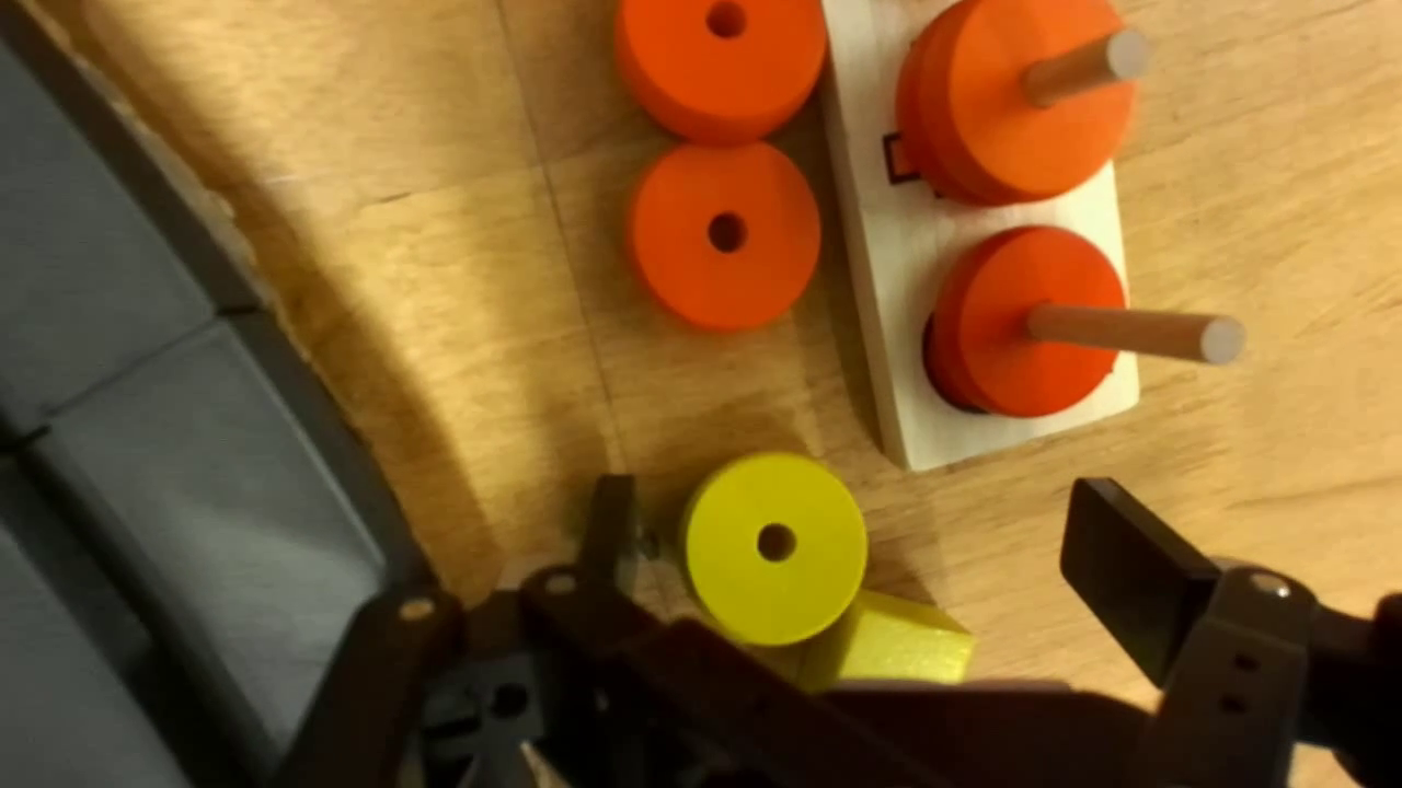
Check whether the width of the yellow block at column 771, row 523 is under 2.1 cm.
No
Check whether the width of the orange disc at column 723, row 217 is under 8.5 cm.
Yes
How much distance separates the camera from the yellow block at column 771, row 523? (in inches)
Approximately 5.9 in
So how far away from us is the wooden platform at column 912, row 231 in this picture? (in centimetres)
Approximately 15.4 cm
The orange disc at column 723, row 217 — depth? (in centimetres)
Approximately 15.2 cm
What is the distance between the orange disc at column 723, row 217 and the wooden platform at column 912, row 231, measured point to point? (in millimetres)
Approximately 36 mm
